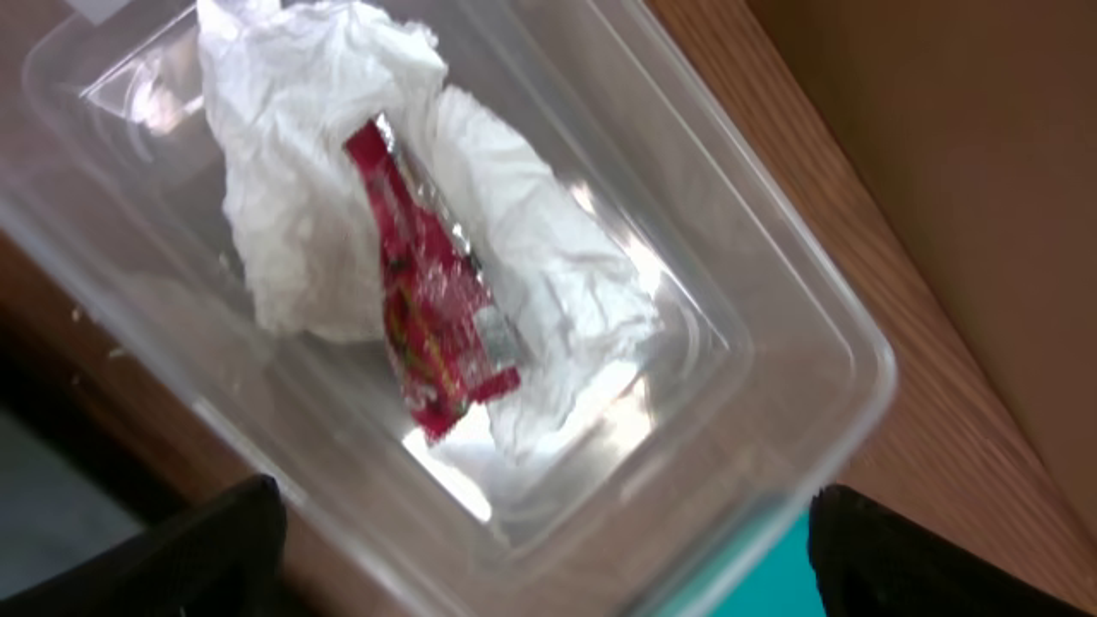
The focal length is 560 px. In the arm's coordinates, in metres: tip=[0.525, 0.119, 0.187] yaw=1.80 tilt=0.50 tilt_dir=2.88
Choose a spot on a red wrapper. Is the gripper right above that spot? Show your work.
Red wrapper: pixel (448, 326)
Spot straight below the gripper: (459, 378)
Offset right in the image ≈ -0.006 m
Offset up in the image ≈ 0.023 m
Image right, in the arm's axes = (cos(yaw), sin(yaw)) = (cos(1.80), sin(1.80)) = (-0.227, 0.974)
Image up, in the arm's axes = (-sin(yaw), cos(yaw)) = (-0.974, -0.227)
Move = offset right × image right + offset up × image up = -0.006 × (-0.227, 0.974) + 0.023 × (-0.974, -0.227) = (-0.021, -0.011) m
New position = tip + move = (0.525, 0.119) + (-0.021, -0.011) = (0.504, 0.108) m
Distance to move = √((-0.021)² + (-0.011)²) = 0.024 m
Lined up (within 0.02 m)? 0.024 ≥ 0.02, so no
